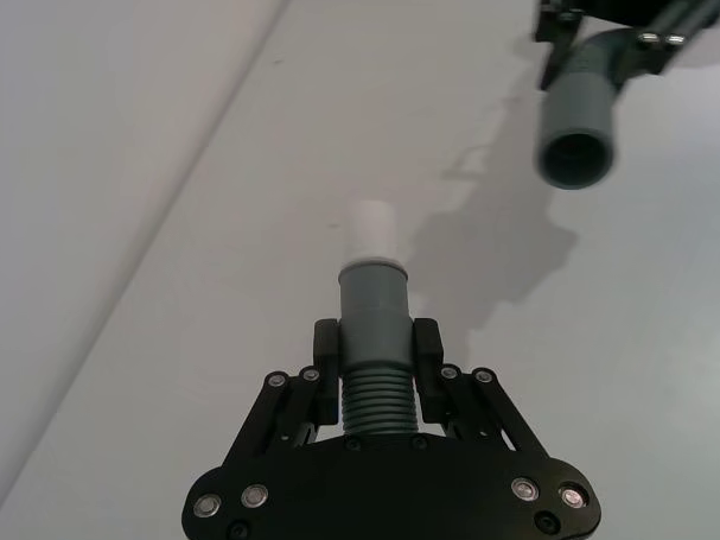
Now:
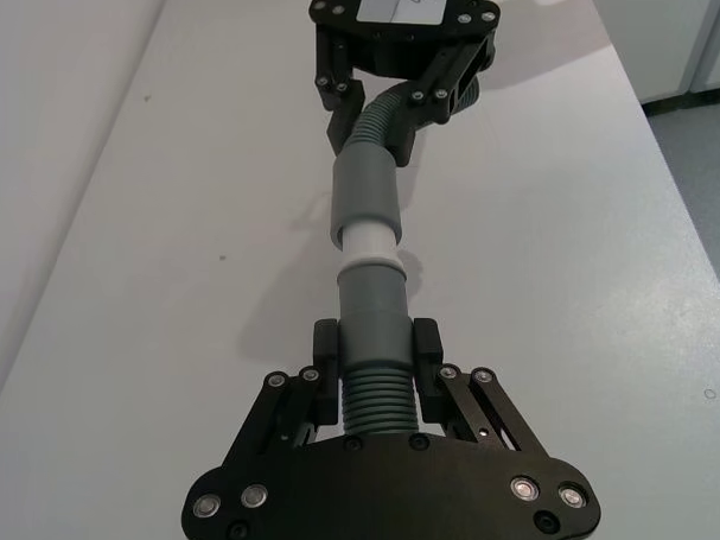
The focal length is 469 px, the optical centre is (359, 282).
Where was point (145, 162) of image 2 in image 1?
[269, 127]
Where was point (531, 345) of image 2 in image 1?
[666, 370]
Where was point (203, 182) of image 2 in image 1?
[324, 152]
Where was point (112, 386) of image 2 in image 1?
[218, 334]
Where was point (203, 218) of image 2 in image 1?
[321, 188]
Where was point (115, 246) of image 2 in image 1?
[234, 202]
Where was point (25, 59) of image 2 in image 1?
[178, 18]
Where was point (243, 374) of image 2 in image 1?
hidden
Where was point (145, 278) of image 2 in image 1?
[259, 236]
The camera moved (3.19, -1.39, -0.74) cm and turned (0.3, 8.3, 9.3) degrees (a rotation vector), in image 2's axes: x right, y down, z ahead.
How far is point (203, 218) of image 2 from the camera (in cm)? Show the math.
Match in image 1: (321, 188)
Lens distortion: small
With the camera's turn undone = (321, 188) rotated by (-0.3, -8.3, -9.3) degrees = (237, 201)
Parallax in x = 237 - 203 = 34 px
Pixels from centre = 237 - 359 = -122 px
Depth = (focal length × move right - pixels from centre × move ahead) / parallax = (469 × 3.19 - (-122) × (-0.74)) / 34 = (1496.11 - 90.28) / 34 = 1405.83 / 34 = 41.3 cm
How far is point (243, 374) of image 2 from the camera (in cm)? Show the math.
Match in image 1: hidden, so can't triangulate
Estimated depth ≈ 30.7 cm
